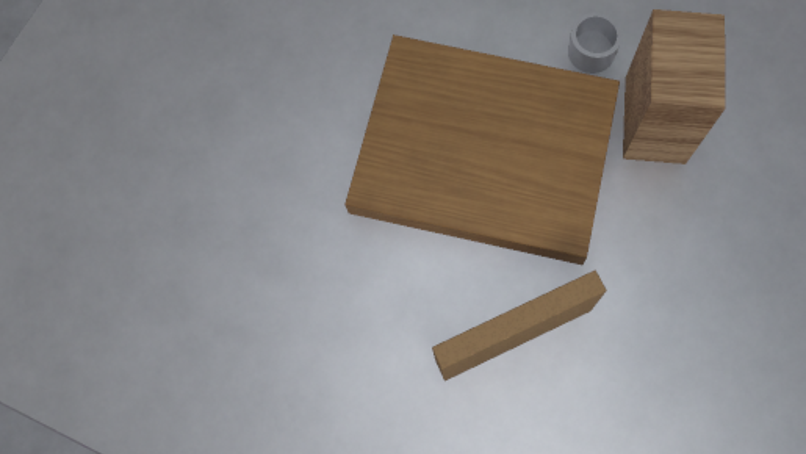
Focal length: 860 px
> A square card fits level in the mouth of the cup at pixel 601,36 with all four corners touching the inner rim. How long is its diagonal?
0.037 meters.
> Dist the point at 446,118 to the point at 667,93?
0.198 meters.
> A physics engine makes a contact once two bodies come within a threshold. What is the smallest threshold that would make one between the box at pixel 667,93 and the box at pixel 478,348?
0.129 meters.
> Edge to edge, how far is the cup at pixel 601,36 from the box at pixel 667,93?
0.018 meters.
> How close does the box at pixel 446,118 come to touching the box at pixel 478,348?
0.024 meters.
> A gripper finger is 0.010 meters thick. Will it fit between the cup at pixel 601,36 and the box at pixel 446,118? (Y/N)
Y.
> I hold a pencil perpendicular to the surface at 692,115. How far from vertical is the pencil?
90 degrees.
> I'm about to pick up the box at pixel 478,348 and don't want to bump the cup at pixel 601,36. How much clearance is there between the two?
0.208 meters.
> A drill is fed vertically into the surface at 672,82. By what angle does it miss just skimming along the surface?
90 degrees.
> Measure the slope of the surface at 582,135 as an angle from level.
0 degrees.
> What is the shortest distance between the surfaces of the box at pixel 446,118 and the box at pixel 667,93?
0.009 meters.
